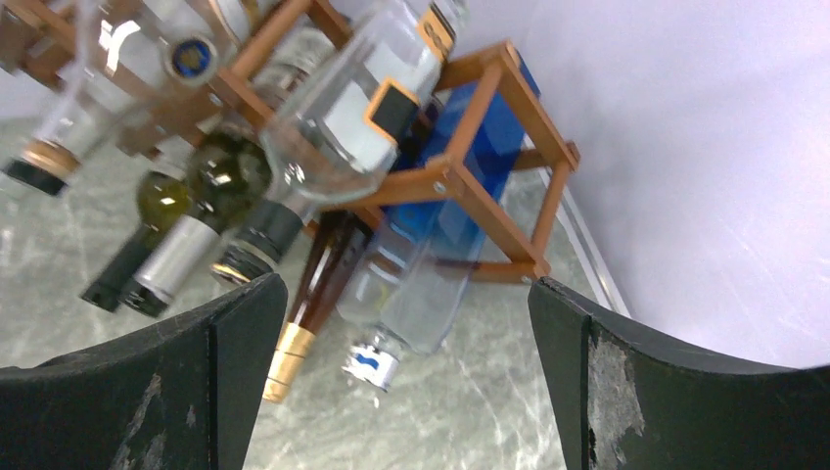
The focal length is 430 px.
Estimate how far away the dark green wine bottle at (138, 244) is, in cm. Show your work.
Actual size ~ 12.9 cm
Endpoints: (105, 309), (178, 167)
Size in the image = sqrt((178 - 105)**2 + (309 - 167)**2) = 160 px
Depth = focal length * actual size / size in the image = 430 * 12.9 / 160 = 34.7 cm
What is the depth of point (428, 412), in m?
0.40
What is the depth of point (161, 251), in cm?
28.4
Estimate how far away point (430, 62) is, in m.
0.30
